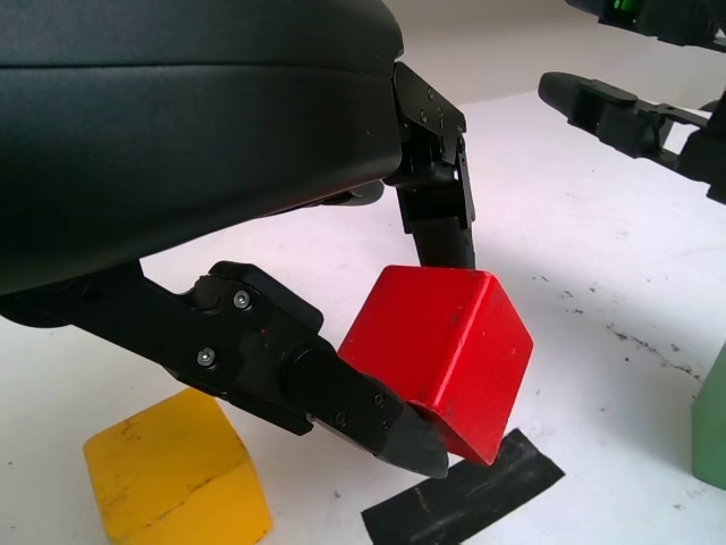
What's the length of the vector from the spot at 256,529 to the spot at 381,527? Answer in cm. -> Roughly 5.0 centimetres.
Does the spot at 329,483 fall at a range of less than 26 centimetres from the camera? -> Yes
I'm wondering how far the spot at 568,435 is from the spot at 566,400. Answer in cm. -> About 2.1 centimetres apart.
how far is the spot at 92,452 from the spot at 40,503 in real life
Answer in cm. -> Around 7.1 centimetres.
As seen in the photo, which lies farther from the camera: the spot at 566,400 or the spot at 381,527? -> It would be the spot at 566,400.
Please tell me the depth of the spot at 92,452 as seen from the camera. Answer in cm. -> About 14.5 centimetres from the camera.
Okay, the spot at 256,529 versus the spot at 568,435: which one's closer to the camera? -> The spot at 256,529 is the nearer one.
